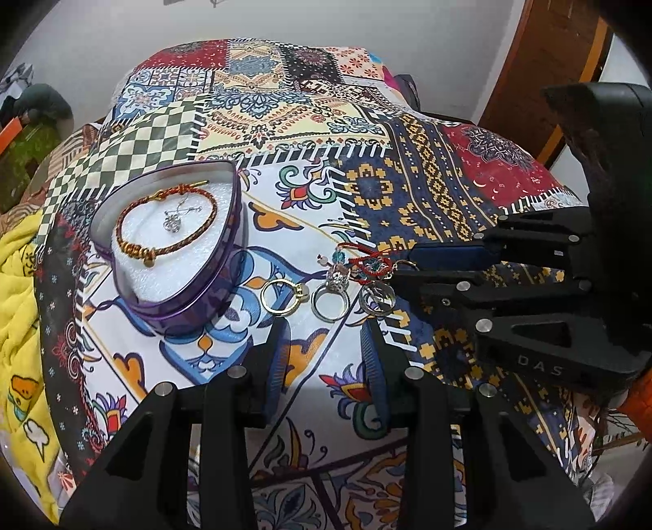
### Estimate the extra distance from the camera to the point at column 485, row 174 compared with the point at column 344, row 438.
About 14.1cm

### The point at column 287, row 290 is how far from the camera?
About 13.3cm

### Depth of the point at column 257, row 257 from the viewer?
About 14.1cm

